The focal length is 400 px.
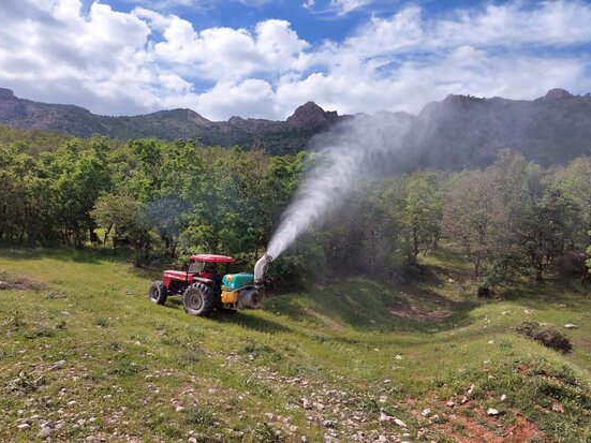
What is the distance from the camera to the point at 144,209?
113 ft

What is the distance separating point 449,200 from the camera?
178 feet

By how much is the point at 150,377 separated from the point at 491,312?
29182 millimetres

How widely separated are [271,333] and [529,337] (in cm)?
1265

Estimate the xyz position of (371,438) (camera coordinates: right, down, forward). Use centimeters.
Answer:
(193, 550, 1031)

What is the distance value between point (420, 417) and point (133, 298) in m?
16.8

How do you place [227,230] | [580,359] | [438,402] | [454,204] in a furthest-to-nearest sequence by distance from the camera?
[454,204], [227,230], [580,359], [438,402]

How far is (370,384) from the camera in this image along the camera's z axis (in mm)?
15052

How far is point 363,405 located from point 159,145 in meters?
53.6

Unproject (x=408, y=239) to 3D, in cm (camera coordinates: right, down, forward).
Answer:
(1376, 223, 4982)

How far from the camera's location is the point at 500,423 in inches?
465

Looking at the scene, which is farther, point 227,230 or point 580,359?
point 227,230

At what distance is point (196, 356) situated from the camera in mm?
13397

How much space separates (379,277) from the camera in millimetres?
44037

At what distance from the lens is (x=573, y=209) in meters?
45.2

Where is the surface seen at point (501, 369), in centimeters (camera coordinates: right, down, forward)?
(703, 506, 1397)

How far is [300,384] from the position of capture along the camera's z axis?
13.4 m

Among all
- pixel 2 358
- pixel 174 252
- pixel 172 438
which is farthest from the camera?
pixel 174 252

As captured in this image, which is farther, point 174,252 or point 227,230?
point 174,252

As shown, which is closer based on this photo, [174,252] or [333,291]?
[333,291]

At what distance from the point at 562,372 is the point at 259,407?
33.7 ft

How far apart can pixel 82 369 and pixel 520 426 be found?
12151 millimetres

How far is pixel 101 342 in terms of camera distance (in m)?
12.5
